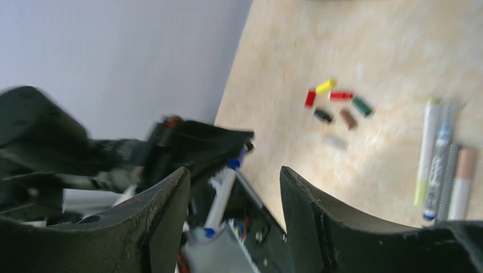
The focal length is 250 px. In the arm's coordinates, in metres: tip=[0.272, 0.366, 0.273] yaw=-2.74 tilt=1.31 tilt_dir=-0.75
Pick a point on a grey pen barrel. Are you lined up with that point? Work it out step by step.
Grey pen barrel: at (446, 186)
Where the gripper would land, going straight down: (415, 181)
Offset right in the image ≈ 0.032 m
Offset up in the image ≈ -0.006 m
Image right, in the arm's axes = (cos(yaw), sin(yaw)) = (cos(-2.74), sin(-2.74)) = (-0.920, -0.391)
Image up, in the arm's axes = (-sin(yaw), cos(yaw)) = (0.391, -0.920)
Move = offset right × image right + offset up × image up = 0.032 × (-0.920, -0.391) + (-0.006) × (0.391, -0.920) = (-0.032, -0.007) m
Goal = tip + move = (0.272, 0.366) + (-0.032, -0.007) = (0.240, 0.359) m
Distance to move = √((-0.032)² + (-0.007)²) = 0.033 m
Lined up (within 0.02 m)? 0.033 ≥ 0.02, so no
